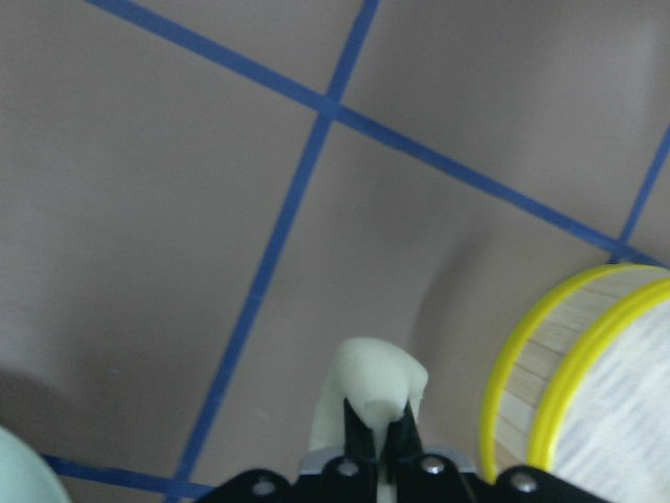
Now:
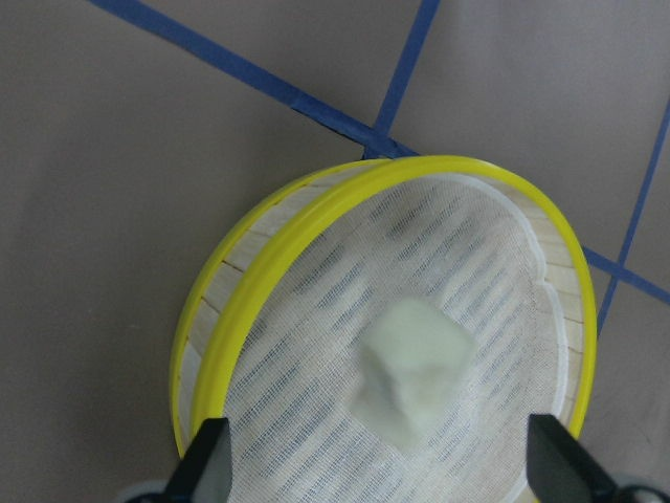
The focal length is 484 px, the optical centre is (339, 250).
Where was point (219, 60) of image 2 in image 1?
[527, 207]
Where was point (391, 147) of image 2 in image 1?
[628, 252]
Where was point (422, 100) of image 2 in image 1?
[652, 217]
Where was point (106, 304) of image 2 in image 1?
[452, 363]
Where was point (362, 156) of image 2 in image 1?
[610, 260]
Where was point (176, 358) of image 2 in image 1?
[492, 400]
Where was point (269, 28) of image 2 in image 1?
[558, 182]
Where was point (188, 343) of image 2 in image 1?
[506, 392]
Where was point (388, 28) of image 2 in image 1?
[633, 170]
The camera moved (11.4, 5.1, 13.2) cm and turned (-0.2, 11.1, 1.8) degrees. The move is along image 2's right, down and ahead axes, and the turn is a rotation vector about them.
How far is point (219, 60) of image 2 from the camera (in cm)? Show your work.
In image 1: (527, 207)
Lens distortion: small
Corrected for the turn = (527, 207) rotated by (0.2, -11.1, -1.8) degrees = (424, 203)
Disparity in x = 424 - 219 = 205 px
Pixels from centre = 424 - 339 = 85 px
Depth = (focal length * move right - pixels from centre * move ahead) / disparity = (484 * 11.4 - 85 * 13.2) / 205 = (5517.6 - 1122) / 205 = 4395.6 / 205 = 21.4 cm
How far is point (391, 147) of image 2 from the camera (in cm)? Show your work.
In image 1: (628, 252)
Lens distortion: small
Corrected for the turn = (628, 252) rotated by (0.2, -11.1, -1.8) degrees = (513, 243)
Disparity in x = 513 - 391 = 122 px
Pixels from centre = 513 - 339 = 174 px
Depth = (focal length * move right - pixels from centre * move ahead) / disparity = (484 * 11.4 - 174 * 13.2) / 122 = (5517.6 - 2296.8) / 122 = 3220.8 / 122 = 26.4 cm
